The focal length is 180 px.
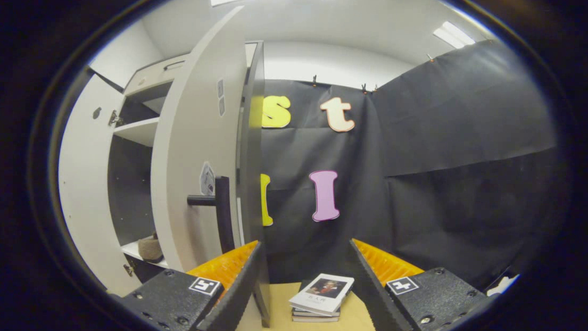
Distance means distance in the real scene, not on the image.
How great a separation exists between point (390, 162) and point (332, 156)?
1.146 feet

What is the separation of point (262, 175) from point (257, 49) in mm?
626

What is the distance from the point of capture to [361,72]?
103.7 cm

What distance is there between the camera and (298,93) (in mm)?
961

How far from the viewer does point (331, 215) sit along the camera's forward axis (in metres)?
0.823

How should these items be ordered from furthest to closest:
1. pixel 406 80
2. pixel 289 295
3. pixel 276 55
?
pixel 276 55, pixel 406 80, pixel 289 295

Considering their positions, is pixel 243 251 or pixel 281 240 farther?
pixel 281 240

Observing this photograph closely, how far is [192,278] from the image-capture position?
6.3 cm

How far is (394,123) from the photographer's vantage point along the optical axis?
85.0 centimetres

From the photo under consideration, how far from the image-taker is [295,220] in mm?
804

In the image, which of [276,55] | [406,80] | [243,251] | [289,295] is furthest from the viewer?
[276,55]

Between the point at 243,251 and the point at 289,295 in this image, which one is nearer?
the point at 243,251

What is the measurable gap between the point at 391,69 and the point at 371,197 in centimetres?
124.6

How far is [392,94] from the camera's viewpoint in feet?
2.798

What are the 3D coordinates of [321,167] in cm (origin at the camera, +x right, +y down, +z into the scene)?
(13.9, 1.0, 86.6)

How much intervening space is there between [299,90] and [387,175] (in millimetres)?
787

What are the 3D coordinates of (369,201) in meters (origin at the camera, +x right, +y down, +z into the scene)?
(0.413, 0.225, 0.854)

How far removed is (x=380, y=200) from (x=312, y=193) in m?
0.399

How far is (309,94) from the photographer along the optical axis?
968mm

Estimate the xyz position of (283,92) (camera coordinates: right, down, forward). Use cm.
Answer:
(-6.8, -49.9, 94.5)

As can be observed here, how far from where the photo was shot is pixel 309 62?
101.6 cm

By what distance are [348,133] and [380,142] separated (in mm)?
211

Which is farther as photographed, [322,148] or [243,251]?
[322,148]
